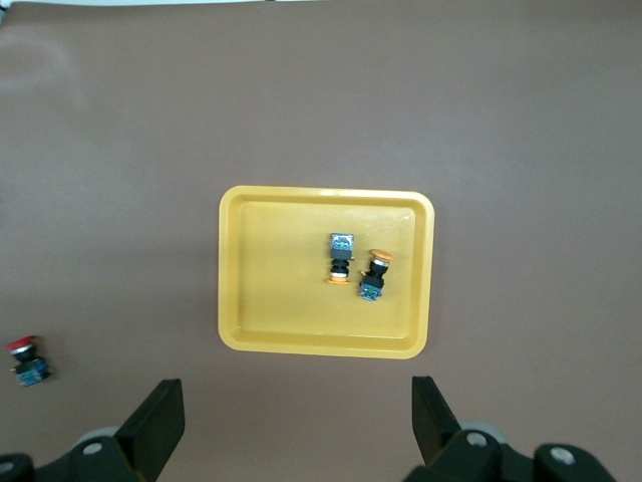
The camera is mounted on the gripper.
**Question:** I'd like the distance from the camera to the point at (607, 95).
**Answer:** 58.2 centimetres

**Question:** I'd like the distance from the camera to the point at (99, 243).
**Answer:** 65.2 centimetres

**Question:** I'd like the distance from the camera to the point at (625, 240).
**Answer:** 60.0 centimetres

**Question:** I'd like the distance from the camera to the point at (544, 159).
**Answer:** 59.6 centimetres

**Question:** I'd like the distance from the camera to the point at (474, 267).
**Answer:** 61.9 centimetres

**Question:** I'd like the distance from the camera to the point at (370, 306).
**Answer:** 63.5 centimetres

